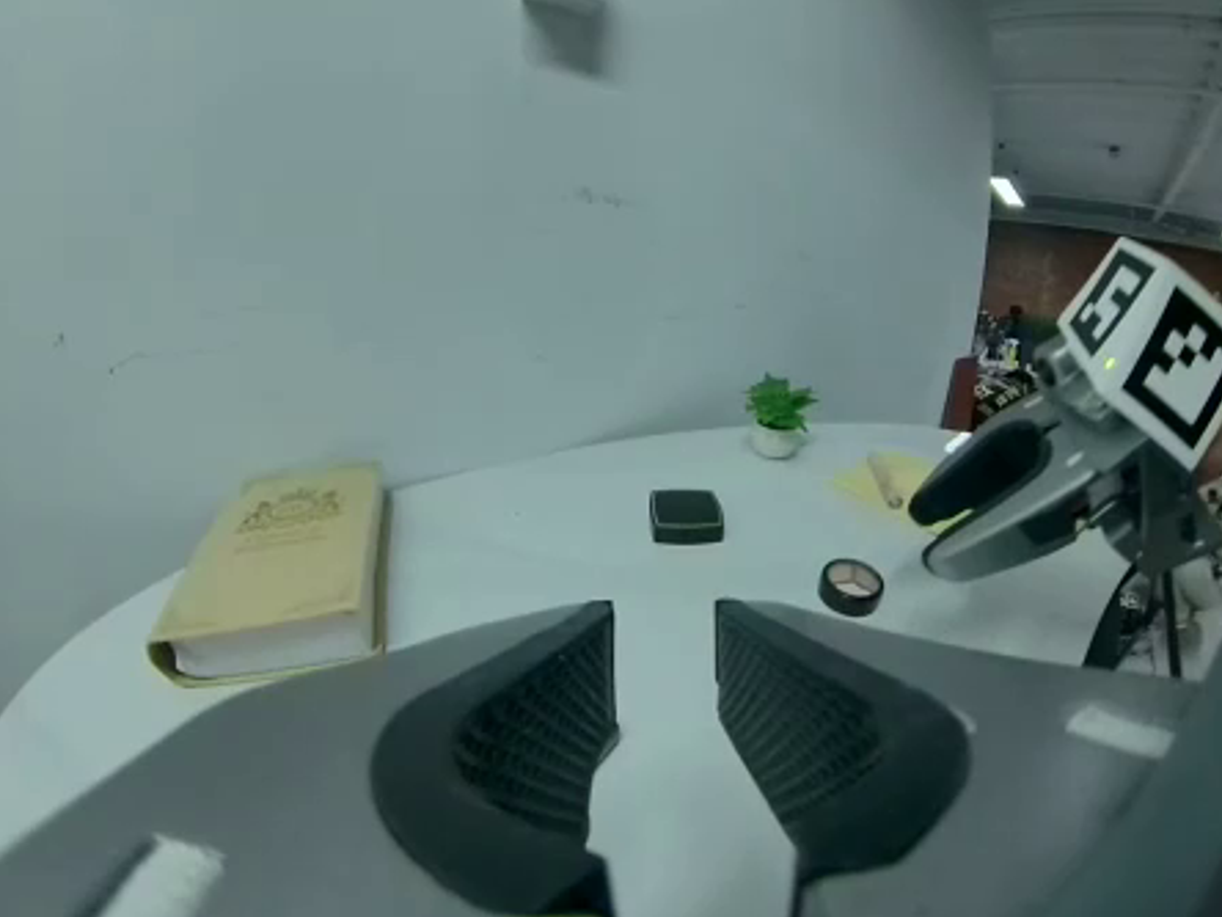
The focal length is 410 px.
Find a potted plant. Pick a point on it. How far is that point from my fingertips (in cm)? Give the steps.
Where the fingertips would meet: pixel (697, 596), depth ≈ 11.0 cm
Potted plant: pixel (774, 406), depth ≈ 50.3 cm
Forward = object depth - fingertip depth = 50.3 - 11.0 = 39.3 cm
Right of the fingertips ≈ 12.2 cm
Down from the fingertips ≈ -5.2 cm
Total distance = √(forward² + right² + down²) = √(39.3² + 12.2² + (-5.2)²) = 41.5 cm
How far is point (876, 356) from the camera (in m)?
1.03
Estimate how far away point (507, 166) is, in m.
0.39
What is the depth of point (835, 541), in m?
0.37
